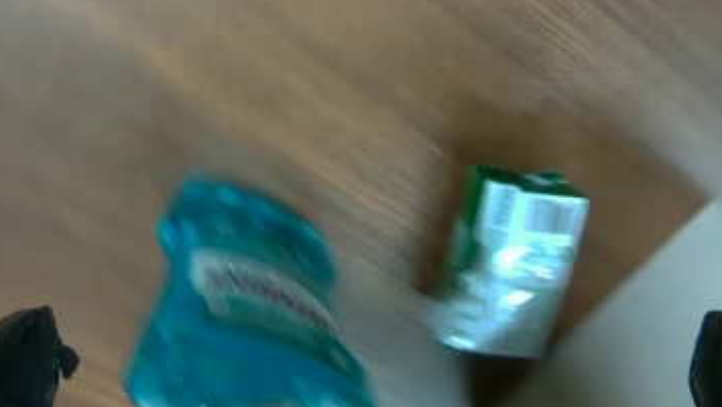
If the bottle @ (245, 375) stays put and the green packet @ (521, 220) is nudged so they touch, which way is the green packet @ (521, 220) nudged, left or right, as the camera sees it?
left
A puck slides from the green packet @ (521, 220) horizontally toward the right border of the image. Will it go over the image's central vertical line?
no
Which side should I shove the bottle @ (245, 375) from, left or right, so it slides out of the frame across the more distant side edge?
left
